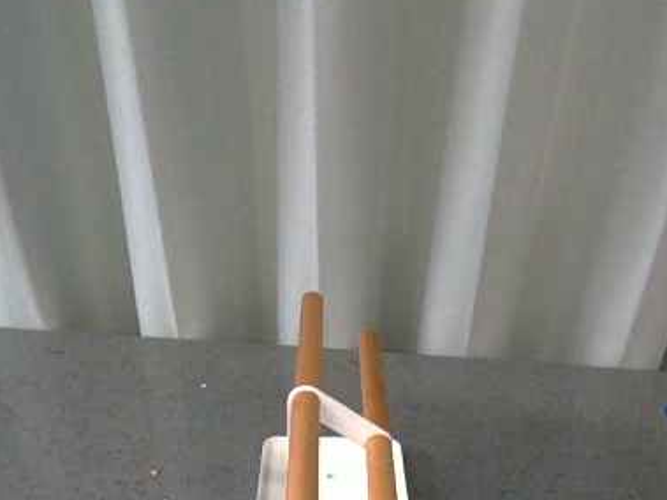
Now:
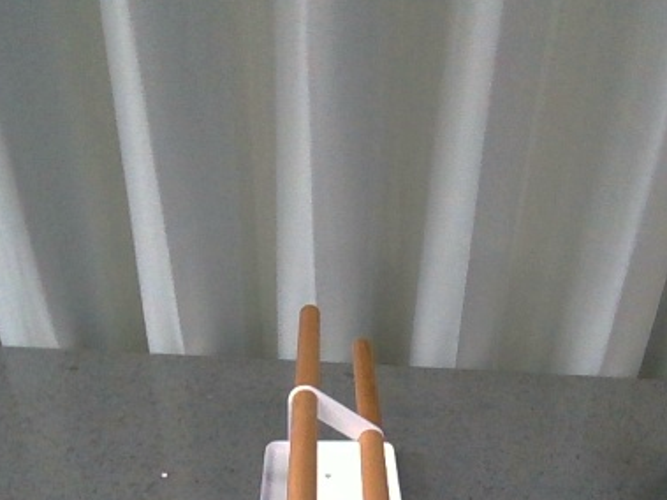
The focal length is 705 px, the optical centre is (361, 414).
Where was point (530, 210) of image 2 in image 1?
[551, 189]
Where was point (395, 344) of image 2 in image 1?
[402, 327]
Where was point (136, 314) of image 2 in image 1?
[127, 294]
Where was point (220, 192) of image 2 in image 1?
[217, 165]
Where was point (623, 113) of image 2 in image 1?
[657, 84]
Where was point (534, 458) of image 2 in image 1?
[550, 458]
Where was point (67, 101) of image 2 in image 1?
[51, 63]
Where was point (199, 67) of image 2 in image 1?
[194, 27]
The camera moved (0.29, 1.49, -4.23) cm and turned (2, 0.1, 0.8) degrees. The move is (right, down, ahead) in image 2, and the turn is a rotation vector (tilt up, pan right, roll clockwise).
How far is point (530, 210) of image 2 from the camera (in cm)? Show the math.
In image 1: (551, 189)
Lens distortion: small
With the camera's turn undone = (551, 189) rotated by (-2, -0.1, -0.8) degrees = (545, 213)
Disparity in x = 545 - 530 = 15 px
Pixels from centre = 545 - 361 = 184 px
Depth = (focal length · move right - pixels from centre · move ahead) / disparity = (705 · 0.29 - 184 · (-4.23)) / 15 = (204.45 - (-778.32)) / 15 = 982.77 / 15 = 65.5 cm
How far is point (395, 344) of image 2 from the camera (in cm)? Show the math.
In image 1: (402, 327)
Lens distortion: small
With the camera's turn undone = (402, 327) rotated by (-2, -0.1, -0.8) degrees = (400, 351)
Disparity in y = 351 - 344 = 7 px, too small to triangulate
Depth by eye ≈ 77.0 cm
